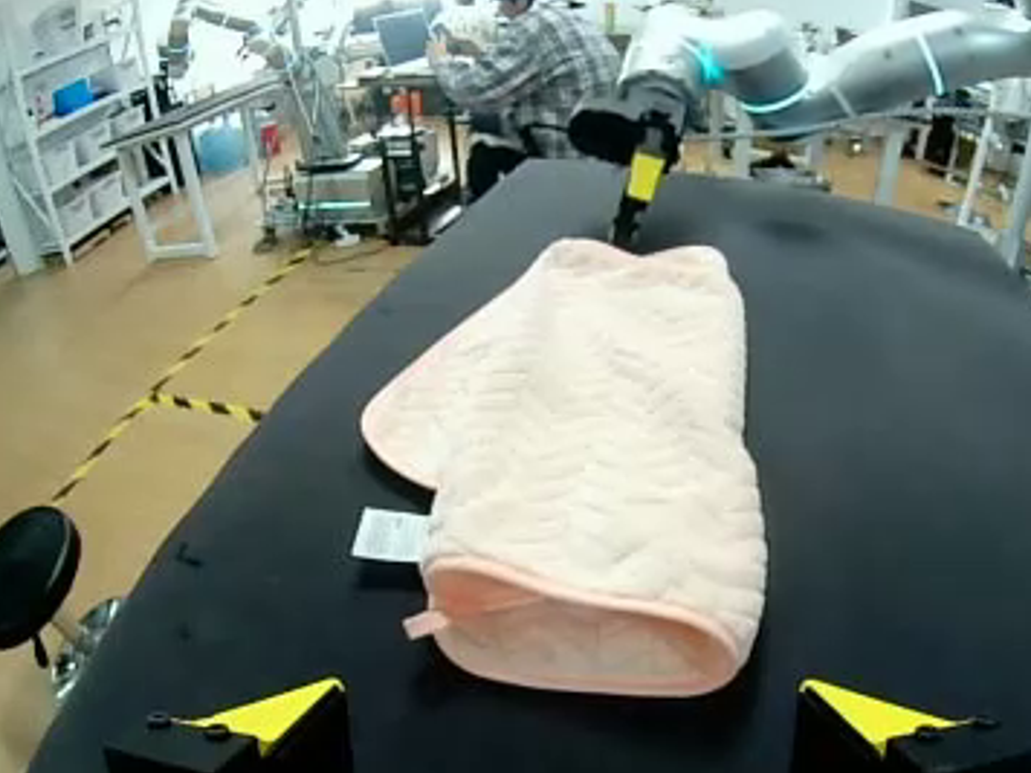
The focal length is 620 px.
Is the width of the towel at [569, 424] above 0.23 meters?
no
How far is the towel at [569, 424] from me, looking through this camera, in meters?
0.341
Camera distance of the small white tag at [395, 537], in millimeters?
311
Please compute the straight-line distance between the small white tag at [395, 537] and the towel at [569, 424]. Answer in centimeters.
11.3
